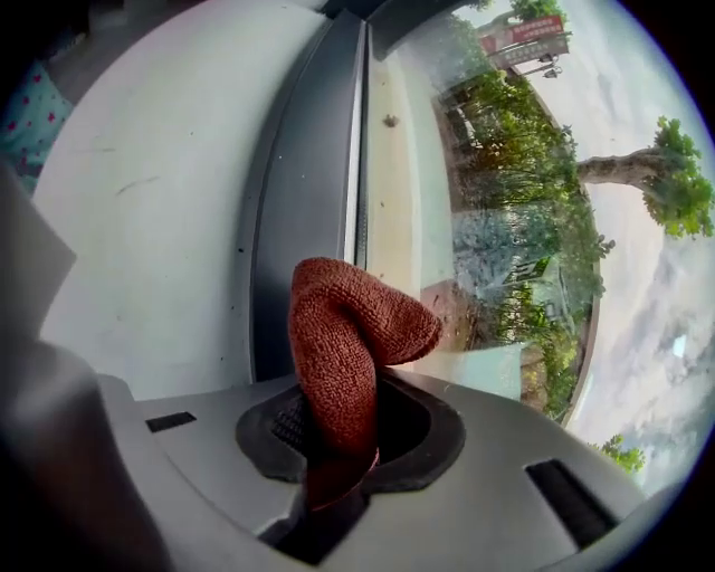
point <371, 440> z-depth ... 2.7 inches
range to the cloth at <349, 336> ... 3.1 inches
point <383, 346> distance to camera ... 3.2 inches
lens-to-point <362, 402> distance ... 2.8 inches
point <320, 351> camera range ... 2.9 inches
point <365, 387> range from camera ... 2.9 inches
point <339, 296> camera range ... 3.1 inches
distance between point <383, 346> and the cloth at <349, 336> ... 0.7 inches
